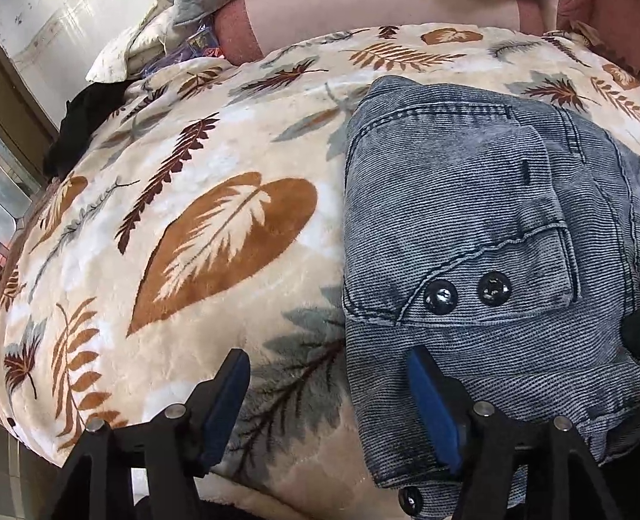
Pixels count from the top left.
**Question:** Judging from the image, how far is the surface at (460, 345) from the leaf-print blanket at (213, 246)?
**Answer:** About 0.158 m, straight-line.

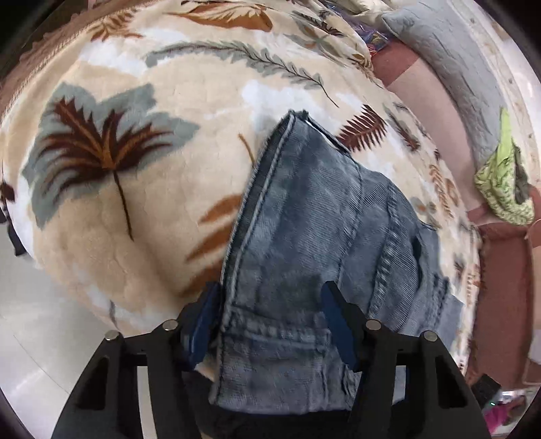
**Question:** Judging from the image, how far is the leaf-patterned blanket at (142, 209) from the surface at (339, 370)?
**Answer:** About 0.152 m, straight-line.

